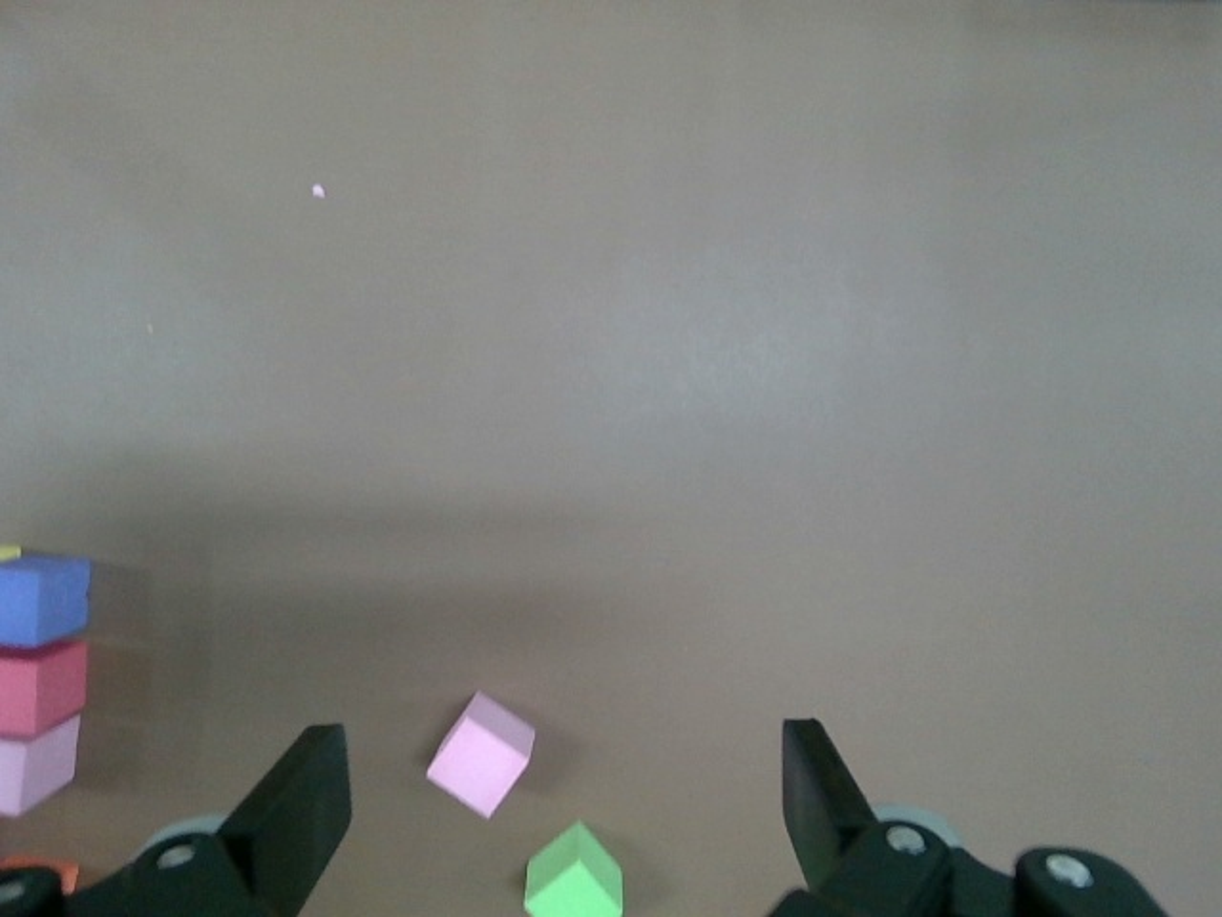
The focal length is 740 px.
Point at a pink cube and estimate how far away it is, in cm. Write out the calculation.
Pixel: (482, 759)
Opposite edges: (451, 732), (516, 778)
Size in pixels = √((516 − 451)² + (778 − 732)²) = 80 px
Real size ≈ 6.5 cm
Distance from the camera = focal length × real size / size in pixels = 740 × 6.5 / 80 = 60.1 cm
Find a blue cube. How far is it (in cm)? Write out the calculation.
Pixel: (44, 591)
Opposite edges: (45, 556), (45, 642)
Size in pixels = 642 − 556 = 86 px
Real size ≈ 7.3 cm
Distance from the camera = focal length × real size / size in pixels = 740 × 7.3 / 86 = 62.8 cm
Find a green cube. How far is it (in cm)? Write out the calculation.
Pixel: (575, 879)
Opposite edges: (527, 869), (619, 869)
Size in pixels = 619 − 527 = 92 px
Real size ≈ 8.0 cm
Distance from the camera = focal length × real size / size in pixels = 740 × 8.0 / 92 = 64.3 cm
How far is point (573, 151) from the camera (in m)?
0.623
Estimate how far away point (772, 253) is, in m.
0.628
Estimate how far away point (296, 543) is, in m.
0.642
